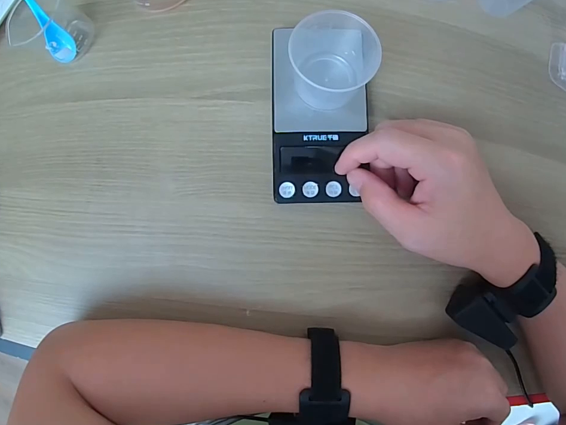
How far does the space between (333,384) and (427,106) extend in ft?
0.742

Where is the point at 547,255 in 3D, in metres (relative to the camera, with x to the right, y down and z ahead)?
(0.202, 0.027, 0.228)

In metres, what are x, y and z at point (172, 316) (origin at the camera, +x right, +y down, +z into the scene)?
(-0.094, 0.085, 0.290)

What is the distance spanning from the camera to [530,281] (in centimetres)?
22.0

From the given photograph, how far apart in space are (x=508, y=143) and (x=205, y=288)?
0.287m

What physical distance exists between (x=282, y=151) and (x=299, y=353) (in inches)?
5.70

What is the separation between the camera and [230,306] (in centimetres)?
28.8

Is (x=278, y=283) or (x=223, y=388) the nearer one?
(x=223, y=388)

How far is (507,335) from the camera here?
9.83 inches

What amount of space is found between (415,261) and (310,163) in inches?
4.62

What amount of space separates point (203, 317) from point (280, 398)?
3.92 inches

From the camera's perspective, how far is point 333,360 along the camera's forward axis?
9.39 inches

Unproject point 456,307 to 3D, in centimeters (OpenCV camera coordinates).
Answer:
(13.7, 7.3, 26.1)

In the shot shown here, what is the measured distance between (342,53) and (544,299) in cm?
23.6

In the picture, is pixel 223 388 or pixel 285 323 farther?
pixel 285 323

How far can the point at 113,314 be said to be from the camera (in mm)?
287

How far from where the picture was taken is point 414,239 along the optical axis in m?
0.231

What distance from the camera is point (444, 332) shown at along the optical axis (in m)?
0.286

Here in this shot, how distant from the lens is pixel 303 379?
0.227m

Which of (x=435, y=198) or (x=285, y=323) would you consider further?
(x=285, y=323)

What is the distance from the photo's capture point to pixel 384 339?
0.941 feet
